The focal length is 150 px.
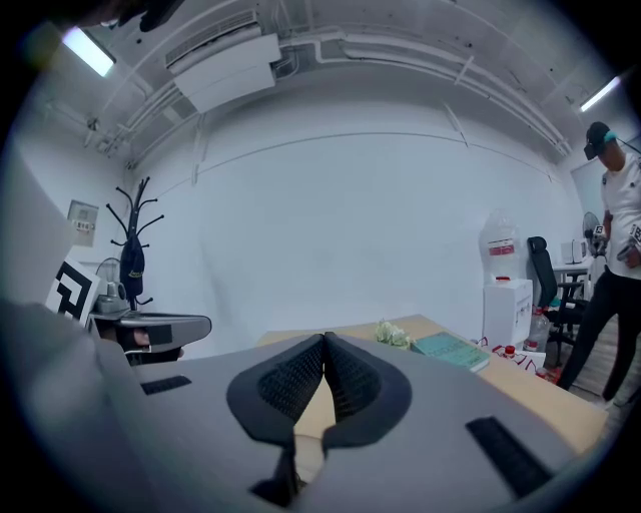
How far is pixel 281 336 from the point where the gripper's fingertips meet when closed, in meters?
0.952

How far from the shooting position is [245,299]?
105.9 centimetres

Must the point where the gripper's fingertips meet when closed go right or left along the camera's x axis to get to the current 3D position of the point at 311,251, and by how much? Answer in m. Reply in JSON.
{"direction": "left", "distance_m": 0.063}

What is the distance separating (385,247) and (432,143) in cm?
122.9

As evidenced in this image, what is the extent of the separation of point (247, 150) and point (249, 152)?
0.165 feet

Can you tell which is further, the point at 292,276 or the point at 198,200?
the point at 198,200

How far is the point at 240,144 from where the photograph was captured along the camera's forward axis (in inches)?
49.88

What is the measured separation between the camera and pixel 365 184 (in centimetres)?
108.0

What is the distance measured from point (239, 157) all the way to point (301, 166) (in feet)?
2.248

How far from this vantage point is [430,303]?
0.947m

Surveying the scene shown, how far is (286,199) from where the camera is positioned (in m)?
1.115

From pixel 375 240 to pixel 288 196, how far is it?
722 millimetres

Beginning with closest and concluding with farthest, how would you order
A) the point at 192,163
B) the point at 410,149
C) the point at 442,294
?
the point at 442,294 < the point at 410,149 < the point at 192,163

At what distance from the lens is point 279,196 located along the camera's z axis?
3.689ft

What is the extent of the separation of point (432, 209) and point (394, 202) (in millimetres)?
329

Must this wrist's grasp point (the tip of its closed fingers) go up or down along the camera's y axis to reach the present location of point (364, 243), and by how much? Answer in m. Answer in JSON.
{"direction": "up", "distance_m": 0.139}

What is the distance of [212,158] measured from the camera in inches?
50.81

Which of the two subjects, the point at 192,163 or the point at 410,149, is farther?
the point at 192,163

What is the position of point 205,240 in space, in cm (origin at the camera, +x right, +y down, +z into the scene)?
(-102.9, -13.8, 115.5)

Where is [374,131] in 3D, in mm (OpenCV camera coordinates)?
(485, -1166, 1148)

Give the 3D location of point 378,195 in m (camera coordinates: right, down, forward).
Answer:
(0.419, -0.455, 1.061)

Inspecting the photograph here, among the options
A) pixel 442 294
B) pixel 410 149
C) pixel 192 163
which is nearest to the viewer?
pixel 442 294

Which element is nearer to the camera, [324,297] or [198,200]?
[324,297]

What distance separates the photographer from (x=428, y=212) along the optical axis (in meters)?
1.019

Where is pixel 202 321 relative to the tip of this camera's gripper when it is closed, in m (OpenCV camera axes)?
(-0.139, 0.026, 0.044)

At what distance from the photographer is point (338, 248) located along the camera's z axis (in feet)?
3.390

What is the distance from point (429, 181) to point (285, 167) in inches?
47.69
